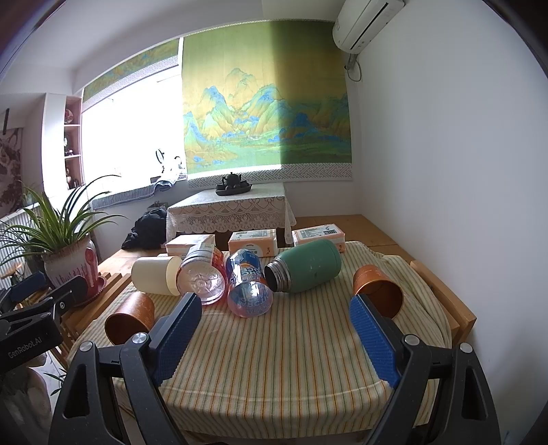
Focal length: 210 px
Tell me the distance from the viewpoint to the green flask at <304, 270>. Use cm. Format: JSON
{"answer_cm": 32.5}
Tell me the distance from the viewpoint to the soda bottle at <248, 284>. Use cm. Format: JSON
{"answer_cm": 28.5}
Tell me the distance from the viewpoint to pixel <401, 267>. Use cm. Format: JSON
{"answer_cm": 40.2}
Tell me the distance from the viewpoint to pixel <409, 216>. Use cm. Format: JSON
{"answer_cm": 103.3}
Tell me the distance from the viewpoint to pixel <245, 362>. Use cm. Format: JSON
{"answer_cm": 22.5}
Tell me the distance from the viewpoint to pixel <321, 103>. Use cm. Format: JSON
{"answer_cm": 148.9}
